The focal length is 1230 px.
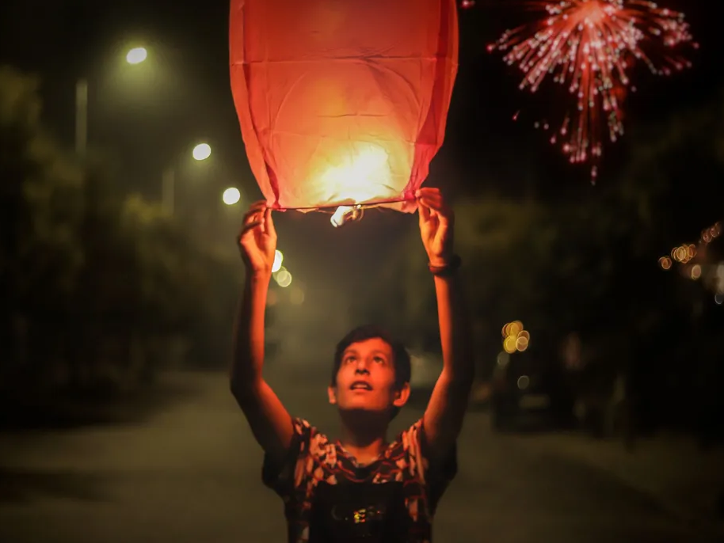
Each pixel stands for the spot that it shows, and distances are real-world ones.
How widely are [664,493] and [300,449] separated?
13650mm

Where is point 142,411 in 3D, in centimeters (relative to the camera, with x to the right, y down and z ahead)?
(-616, 393, 3465)

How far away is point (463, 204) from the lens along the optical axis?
54427mm

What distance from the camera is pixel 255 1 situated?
4.22 metres

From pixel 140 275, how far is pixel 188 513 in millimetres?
27618

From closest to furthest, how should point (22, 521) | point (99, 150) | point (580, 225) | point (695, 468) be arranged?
1. point (22, 521)
2. point (695, 468)
3. point (580, 225)
4. point (99, 150)

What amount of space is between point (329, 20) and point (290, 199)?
2.13ft

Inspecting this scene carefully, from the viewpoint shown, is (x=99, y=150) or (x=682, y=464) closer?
(x=682, y=464)

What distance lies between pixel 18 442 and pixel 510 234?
26.9m

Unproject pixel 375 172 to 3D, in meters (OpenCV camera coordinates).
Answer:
(0.05, -0.35, 4.29)

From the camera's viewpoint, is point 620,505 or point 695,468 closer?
point 620,505

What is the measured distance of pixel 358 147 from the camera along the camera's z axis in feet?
14.0

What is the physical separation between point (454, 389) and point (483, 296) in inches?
1599

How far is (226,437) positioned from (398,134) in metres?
21.8

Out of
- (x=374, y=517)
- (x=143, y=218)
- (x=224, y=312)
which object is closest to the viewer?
(x=374, y=517)

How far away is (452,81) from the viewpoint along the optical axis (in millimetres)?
4330

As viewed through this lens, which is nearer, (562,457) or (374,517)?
(374,517)

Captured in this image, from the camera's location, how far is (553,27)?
634 centimetres

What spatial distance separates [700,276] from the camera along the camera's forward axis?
79.7 feet

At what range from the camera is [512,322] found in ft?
161

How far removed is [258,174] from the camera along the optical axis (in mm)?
4460

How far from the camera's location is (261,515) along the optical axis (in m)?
14.2

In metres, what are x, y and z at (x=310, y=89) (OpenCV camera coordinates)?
(-0.18, -0.63, 4.25)
